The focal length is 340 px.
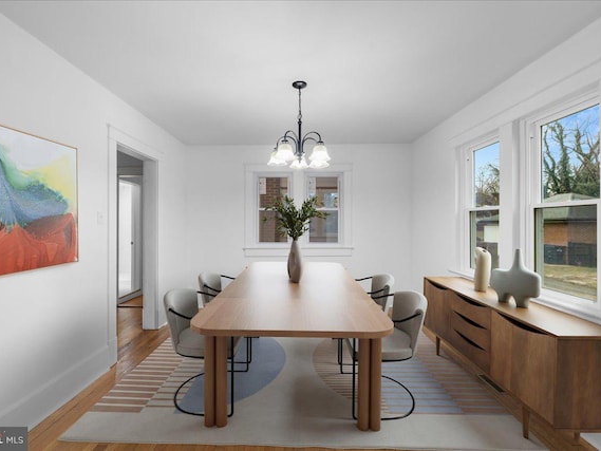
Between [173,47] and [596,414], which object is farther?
[173,47]

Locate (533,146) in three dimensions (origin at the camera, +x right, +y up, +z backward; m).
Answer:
(1.93, 0.66, -2.91)

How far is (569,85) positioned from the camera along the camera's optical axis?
2396 mm

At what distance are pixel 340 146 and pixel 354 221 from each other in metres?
1.23

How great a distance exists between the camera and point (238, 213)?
5598mm

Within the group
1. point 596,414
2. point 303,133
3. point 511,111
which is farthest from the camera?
point 303,133

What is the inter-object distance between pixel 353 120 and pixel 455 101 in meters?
1.17

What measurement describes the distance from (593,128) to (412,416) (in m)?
2.34

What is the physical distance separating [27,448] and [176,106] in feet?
10.3

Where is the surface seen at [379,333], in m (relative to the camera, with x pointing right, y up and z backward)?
(0.42, -0.57, -1.82)

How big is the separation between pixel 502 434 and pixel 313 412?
1.23 metres

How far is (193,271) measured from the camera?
18.4ft

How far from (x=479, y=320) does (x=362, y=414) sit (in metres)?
1.17

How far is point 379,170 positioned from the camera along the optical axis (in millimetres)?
5590

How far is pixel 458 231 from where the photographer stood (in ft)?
13.4

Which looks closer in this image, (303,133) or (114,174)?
(114,174)

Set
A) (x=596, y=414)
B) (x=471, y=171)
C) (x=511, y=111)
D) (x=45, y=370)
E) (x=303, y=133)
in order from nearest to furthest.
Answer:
(x=596, y=414) < (x=45, y=370) < (x=511, y=111) < (x=471, y=171) < (x=303, y=133)

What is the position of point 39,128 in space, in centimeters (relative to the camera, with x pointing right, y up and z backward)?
(-183, 68, -237)

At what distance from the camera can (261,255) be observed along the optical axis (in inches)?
220

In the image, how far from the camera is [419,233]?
519 centimetres

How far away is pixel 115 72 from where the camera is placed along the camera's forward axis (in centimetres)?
284

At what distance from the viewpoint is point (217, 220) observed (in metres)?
5.60

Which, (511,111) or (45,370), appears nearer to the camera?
(45,370)
